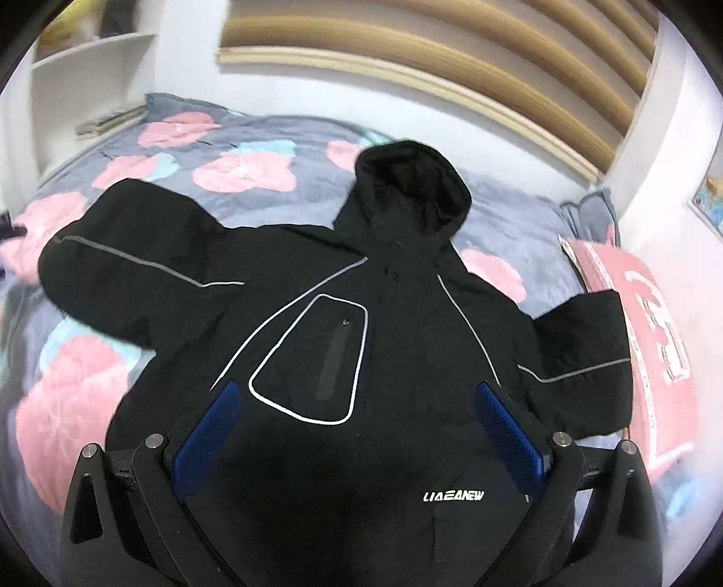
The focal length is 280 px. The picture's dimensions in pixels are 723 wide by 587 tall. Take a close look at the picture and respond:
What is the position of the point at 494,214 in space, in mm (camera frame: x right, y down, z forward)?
(361, -239, 671)

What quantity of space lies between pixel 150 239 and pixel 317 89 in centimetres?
71.4

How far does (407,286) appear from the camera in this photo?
0.405 metres

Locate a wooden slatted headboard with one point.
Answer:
(406, 49)

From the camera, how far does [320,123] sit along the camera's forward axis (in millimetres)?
722

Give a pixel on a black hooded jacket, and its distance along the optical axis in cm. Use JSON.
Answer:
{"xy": [397, 298], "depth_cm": 38.8}

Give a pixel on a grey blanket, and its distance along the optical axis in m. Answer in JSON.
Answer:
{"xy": [253, 212], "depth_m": 0.447}

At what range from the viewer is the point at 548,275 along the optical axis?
0.568 meters

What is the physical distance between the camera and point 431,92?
0.624 m

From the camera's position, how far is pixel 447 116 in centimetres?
69.3

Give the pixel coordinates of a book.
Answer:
(108,122)

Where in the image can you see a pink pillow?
(650, 325)

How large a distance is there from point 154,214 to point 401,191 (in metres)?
0.466

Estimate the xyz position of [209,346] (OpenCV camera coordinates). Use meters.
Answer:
(-0.165, 0.048, 0.270)

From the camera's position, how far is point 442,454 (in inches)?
9.80

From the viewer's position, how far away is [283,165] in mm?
568

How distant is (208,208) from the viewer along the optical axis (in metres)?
0.427

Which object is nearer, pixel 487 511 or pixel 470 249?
pixel 487 511

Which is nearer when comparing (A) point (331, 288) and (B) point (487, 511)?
(B) point (487, 511)

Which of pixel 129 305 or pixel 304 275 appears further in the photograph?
pixel 304 275

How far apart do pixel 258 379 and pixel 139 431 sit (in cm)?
14.1

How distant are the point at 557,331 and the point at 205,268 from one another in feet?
1.759
